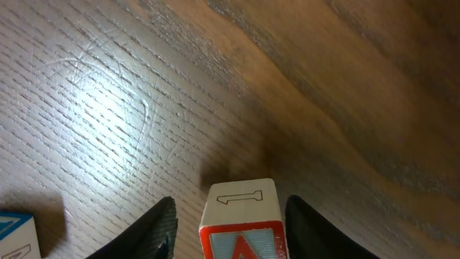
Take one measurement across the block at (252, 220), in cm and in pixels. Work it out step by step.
Actual size ≈ 2.9 cm
Edge pixels: (200, 225), (281, 218)
Size in the image = √((281 - 200)² + (225 - 218)²) = 81 px
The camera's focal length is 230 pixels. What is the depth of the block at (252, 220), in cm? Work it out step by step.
Depth = focal length · actual size / size in the image = 230 · 2.9 / 81 = 8.2 cm
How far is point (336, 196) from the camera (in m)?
0.109
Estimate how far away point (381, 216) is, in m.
0.110
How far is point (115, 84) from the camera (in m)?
0.101
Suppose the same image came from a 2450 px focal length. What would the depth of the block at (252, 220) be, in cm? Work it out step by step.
Depth = focal length · actual size / size in the image = 2450 · 2.9 / 81 = 87.7 cm
